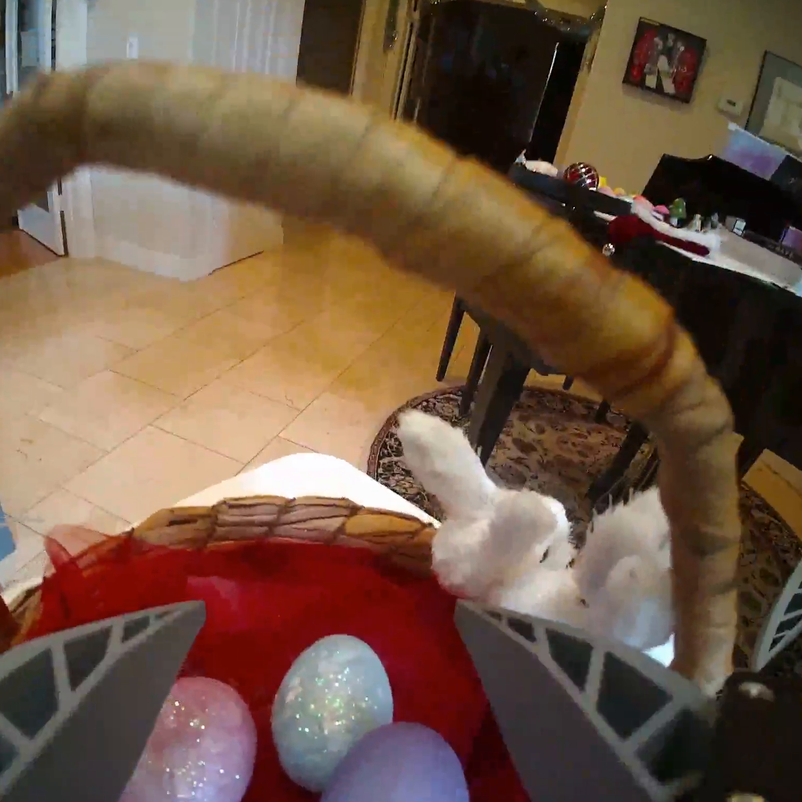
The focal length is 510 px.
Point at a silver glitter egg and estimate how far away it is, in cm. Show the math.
Position in the image: (332, 710)
Endpoints: (278, 756), (377, 656)
Size in the image = sqrt((377 - 278)^2 + (756 - 656)^2) = 141 px
Actual size: about 4.4 cm
Depth = focal length * actual size / size in the image = 510 * 4.4 / 141 = 15.9 cm
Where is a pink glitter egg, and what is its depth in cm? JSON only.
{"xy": [191, 761], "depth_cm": 13.1}
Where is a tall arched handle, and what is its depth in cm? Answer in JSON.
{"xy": [314, 136], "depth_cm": 5.3}
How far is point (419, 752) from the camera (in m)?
0.13
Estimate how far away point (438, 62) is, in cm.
371.0
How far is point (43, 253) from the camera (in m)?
2.97
